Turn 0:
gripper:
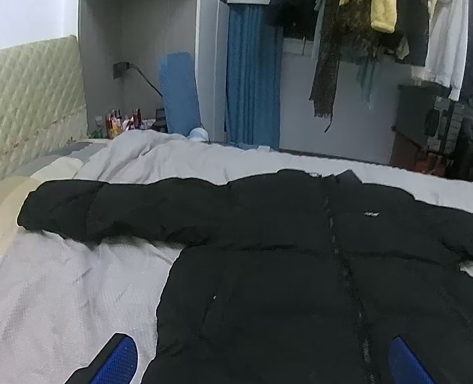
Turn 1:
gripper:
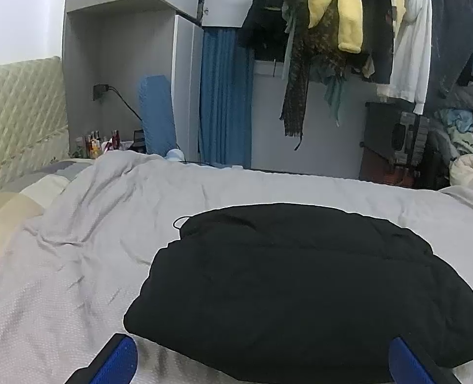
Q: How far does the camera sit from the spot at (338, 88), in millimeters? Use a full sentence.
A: From the lens, the spot at (338, 88) is about 1862 millimetres away.
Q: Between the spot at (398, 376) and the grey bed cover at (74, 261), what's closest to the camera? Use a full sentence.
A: Between the spot at (398, 376) and the grey bed cover at (74, 261), the one closer to the camera is the spot at (398, 376).
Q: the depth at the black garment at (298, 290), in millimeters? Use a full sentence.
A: The depth at the black garment at (298, 290) is 355 millimetres.
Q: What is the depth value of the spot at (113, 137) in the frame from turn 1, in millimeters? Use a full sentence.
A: The spot at (113, 137) in the frame from turn 1 lies at roughly 1551 millimetres from the camera.
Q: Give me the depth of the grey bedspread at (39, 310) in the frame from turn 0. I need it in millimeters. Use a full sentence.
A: The image puts the grey bedspread at (39, 310) in the frame from turn 0 at a depth of 438 millimetres.
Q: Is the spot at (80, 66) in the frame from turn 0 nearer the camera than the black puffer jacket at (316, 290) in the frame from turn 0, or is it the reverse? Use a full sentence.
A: Between the black puffer jacket at (316, 290) in the frame from turn 0 and the spot at (80, 66) in the frame from turn 0, the nearer to the camera turns out to be the black puffer jacket at (316, 290) in the frame from turn 0.
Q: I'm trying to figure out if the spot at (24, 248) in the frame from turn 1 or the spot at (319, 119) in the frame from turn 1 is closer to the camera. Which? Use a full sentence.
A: The spot at (24, 248) in the frame from turn 1 and the spot at (319, 119) in the frame from turn 1 differ in depth, and the closer of them is the spot at (24, 248) in the frame from turn 1.
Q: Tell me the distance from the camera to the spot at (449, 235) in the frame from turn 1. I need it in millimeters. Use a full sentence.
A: Measured from the camera, the spot at (449, 235) in the frame from turn 1 is 770 millimetres away.
